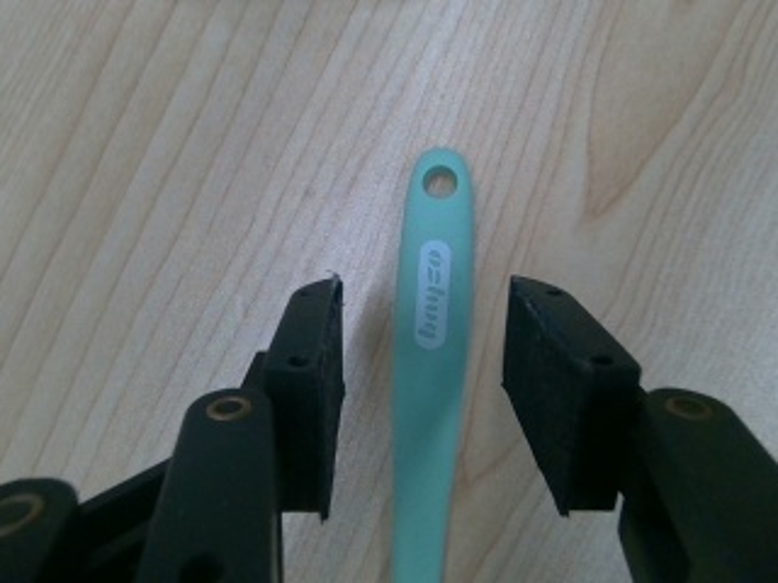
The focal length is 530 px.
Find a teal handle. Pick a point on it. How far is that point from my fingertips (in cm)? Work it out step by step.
Where the fingertips would meet: at (414, 326), depth ≈ 11.4 cm
Teal handle: at (436, 251), depth ≈ 12.1 cm
Forward = object depth − fingertip depth = 12.1 − 11.4 = 0.7 cm
Right of the fingertips ≈ 0.6 cm
Down from the fingertips ≈ -1.7 cm
Straight-line distance = √(forward² + right² + down²) = √(0.7² + 0.6² + (-1.7)²) = 1.9 cm
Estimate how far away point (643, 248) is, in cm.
12.4
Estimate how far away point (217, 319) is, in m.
0.13
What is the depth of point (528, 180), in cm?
12.8
